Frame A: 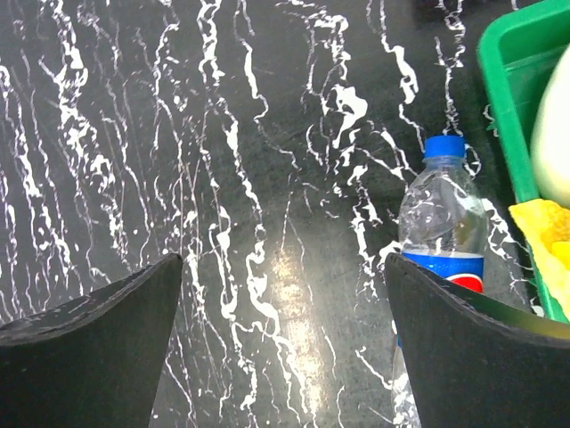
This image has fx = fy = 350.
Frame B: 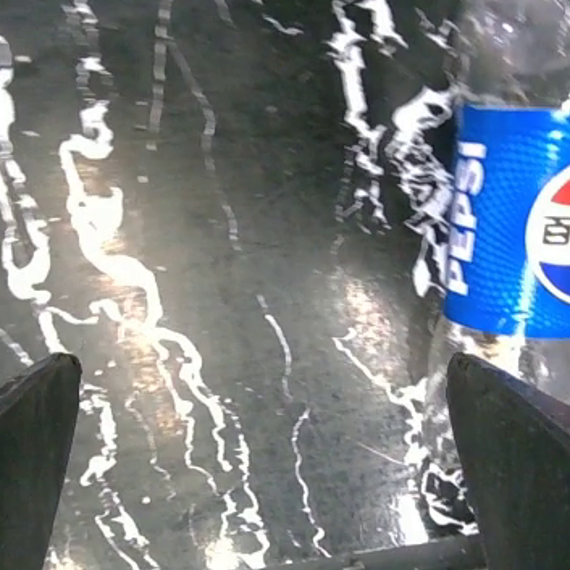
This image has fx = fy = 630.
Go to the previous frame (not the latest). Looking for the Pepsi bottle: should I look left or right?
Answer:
right
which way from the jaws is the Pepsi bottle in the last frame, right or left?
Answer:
right
